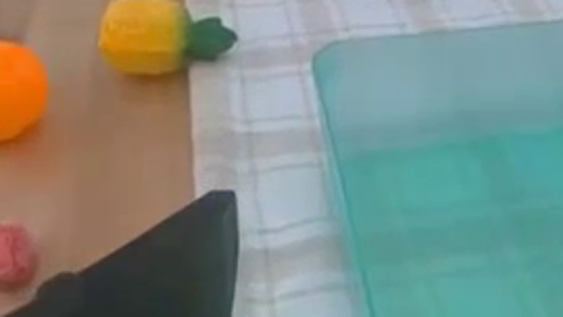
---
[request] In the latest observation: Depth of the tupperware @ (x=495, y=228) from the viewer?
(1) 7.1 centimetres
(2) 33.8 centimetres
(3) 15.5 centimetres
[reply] 2
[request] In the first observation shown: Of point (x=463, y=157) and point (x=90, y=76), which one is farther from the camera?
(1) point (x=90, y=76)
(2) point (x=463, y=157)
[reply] 1
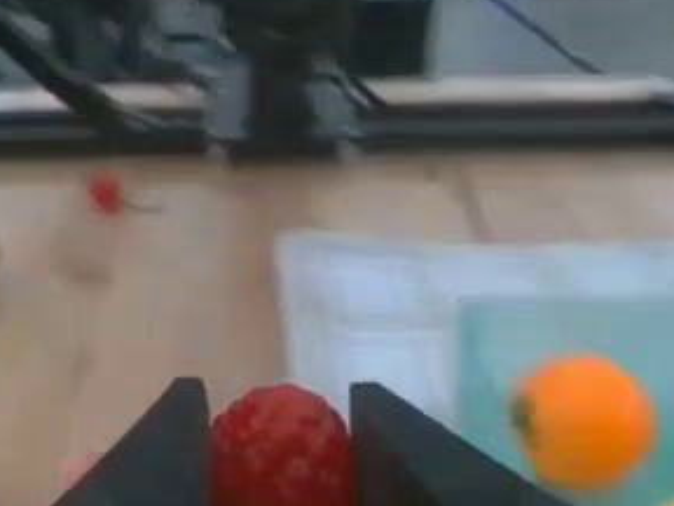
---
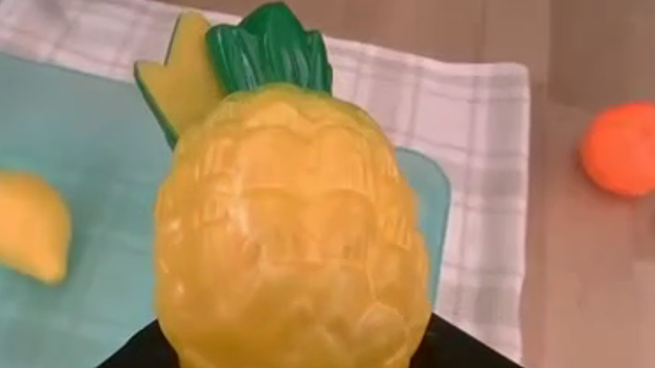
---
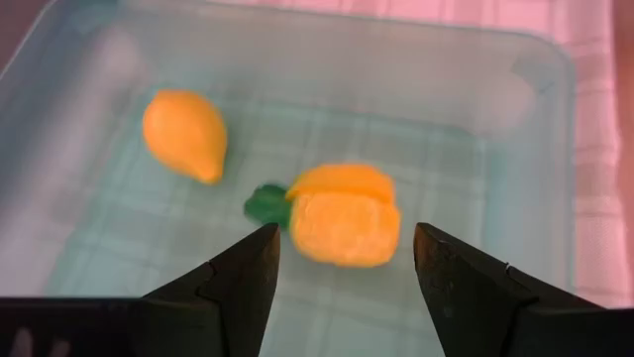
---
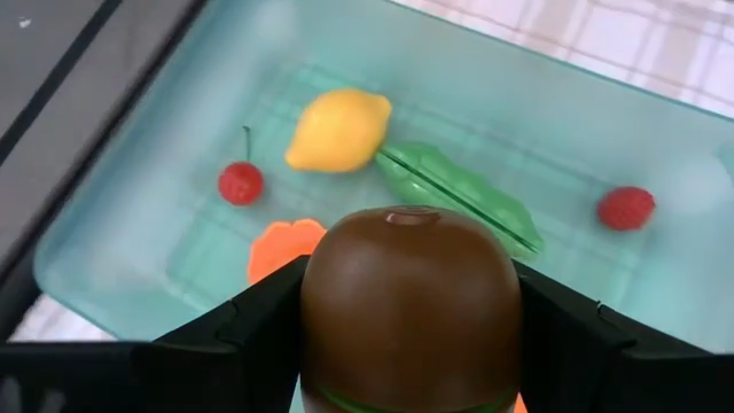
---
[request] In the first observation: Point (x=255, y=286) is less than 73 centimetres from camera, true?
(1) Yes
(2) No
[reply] 1
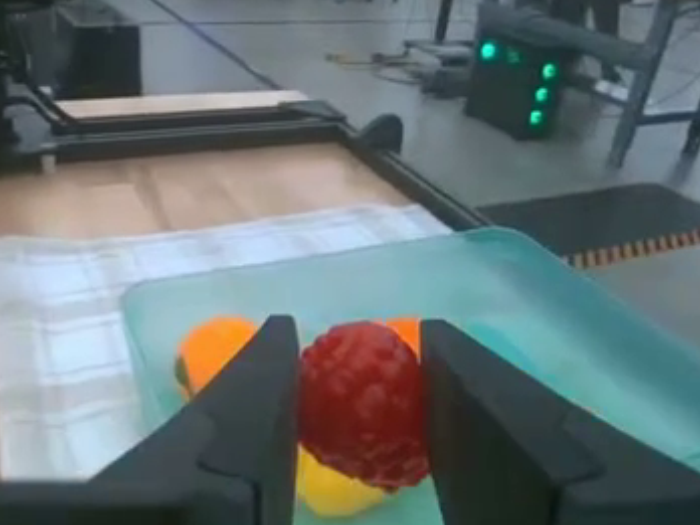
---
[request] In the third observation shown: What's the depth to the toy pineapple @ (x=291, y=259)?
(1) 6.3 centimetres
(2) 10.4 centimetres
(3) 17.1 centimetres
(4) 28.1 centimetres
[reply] 1
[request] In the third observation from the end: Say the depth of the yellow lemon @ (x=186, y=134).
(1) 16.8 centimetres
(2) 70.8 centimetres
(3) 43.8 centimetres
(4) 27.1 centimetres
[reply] 1
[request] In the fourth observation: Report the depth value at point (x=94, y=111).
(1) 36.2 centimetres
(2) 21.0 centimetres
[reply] 2
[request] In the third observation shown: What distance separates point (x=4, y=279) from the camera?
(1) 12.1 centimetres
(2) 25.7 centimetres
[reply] 2
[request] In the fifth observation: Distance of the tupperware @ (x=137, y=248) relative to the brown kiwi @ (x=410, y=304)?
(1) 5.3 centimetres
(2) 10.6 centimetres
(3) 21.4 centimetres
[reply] 3
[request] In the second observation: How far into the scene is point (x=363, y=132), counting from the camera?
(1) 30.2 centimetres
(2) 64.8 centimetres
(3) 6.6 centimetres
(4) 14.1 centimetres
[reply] 2
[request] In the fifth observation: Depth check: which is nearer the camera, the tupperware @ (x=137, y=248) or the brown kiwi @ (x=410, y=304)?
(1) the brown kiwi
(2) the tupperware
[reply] 1
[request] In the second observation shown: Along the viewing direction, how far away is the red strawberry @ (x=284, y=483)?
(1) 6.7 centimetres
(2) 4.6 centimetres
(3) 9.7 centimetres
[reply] 3
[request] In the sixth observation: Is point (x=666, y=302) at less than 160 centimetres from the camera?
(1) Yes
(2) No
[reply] 2
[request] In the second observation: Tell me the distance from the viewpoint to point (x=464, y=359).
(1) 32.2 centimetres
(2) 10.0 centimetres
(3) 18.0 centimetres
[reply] 1
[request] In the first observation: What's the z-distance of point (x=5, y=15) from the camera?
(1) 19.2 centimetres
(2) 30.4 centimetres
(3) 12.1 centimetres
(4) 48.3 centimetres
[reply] 4
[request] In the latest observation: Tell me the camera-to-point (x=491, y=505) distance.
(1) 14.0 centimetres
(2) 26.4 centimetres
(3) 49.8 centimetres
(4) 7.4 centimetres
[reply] 4
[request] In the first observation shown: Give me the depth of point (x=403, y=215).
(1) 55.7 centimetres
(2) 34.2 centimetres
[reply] 2
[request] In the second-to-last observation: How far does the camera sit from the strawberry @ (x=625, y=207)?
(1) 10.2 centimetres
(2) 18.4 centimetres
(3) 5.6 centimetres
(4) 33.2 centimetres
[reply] 2
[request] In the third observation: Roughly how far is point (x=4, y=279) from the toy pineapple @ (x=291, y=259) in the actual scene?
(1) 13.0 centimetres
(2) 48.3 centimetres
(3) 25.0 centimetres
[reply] 3
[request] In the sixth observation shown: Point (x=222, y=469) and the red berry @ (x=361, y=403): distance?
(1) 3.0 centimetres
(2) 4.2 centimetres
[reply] 2
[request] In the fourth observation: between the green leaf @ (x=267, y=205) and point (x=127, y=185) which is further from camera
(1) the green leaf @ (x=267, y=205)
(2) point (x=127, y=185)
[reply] 2
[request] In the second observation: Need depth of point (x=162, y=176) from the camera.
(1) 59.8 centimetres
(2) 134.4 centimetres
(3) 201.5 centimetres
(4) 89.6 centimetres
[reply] 1
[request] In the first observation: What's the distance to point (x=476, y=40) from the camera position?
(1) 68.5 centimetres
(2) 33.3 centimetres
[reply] 2
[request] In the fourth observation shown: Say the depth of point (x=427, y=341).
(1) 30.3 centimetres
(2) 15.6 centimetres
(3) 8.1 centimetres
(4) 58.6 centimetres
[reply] 2
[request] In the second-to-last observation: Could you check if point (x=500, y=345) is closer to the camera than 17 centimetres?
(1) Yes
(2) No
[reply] 1
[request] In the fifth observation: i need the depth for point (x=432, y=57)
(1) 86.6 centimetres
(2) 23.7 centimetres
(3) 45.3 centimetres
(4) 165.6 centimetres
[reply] 2
